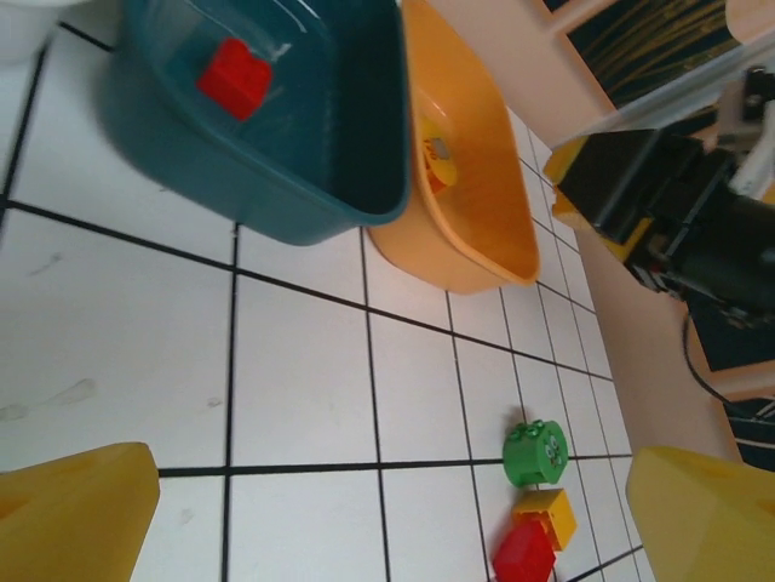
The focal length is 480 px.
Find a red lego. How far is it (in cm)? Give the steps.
Position in the image: (235, 79)
Edge pixels: (218, 102), (253, 57)
Apparent size = sqrt((253 - 218)**2 + (102 - 57)**2) = 57 px
Actual size ~ 3.4 cm
Depth = focal length * actual size / apparent size = 480 * 3.4 / 57 = 28.6 cm
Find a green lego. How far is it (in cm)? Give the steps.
Position in the image: (537, 445)
Edge pixels: (532, 422), (538, 483)
Apparent size = sqrt((538 - 532)**2 + (483 - 422)**2) = 61 px
Actual size ~ 4.7 cm
Depth = focal length * actual size / apparent size = 480 * 4.7 / 61 = 37.0 cm
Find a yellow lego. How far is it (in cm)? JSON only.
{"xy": [547, 506], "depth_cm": 36.0}
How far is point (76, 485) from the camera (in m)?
0.073
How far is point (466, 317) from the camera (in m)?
0.417
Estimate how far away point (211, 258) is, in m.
0.243
